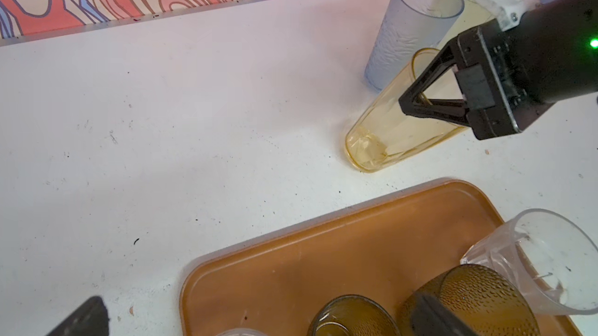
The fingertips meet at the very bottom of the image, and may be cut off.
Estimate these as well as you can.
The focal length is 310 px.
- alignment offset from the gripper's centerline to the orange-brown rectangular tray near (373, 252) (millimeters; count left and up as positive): -132, -181
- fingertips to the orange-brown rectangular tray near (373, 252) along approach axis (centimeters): 20
